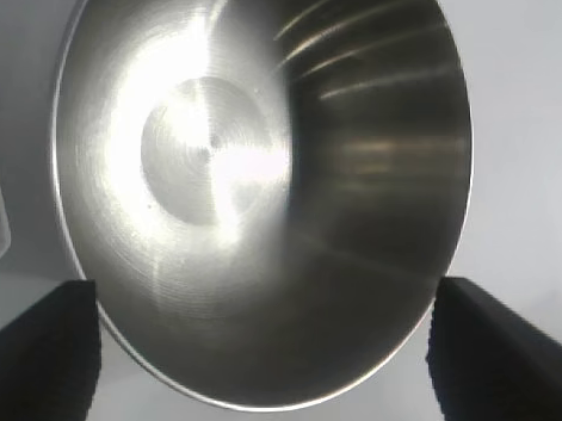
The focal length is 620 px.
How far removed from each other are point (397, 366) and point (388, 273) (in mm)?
139

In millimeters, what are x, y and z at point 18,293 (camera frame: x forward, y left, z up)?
(271, 114, -36)

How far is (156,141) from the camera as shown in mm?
294

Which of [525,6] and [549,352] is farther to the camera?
[525,6]

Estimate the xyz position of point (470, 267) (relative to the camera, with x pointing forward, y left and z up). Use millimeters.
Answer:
(448, -136, -41)

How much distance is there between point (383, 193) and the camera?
309mm

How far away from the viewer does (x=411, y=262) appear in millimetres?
293

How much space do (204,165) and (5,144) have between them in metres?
0.09

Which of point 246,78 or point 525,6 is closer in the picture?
point 246,78

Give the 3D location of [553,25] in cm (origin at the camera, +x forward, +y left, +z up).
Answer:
(49.6, -21.9, 14.9)

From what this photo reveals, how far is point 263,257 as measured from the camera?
320mm

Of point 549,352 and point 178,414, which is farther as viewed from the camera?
point 178,414

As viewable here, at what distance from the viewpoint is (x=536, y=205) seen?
491 mm

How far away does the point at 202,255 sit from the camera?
30.7 centimetres

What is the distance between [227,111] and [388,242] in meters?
0.10

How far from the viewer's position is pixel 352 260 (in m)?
0.31

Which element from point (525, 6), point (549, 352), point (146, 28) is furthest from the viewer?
point (525, 6)

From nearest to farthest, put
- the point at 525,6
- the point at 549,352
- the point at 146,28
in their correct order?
the point at 549,352, the point at 146,28, the point at 525,6

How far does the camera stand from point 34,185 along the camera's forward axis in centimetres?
27.1

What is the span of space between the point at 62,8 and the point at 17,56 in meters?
0.03

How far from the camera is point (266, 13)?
0.29m

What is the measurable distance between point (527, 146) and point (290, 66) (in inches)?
9.98

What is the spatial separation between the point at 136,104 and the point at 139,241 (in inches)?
2.53
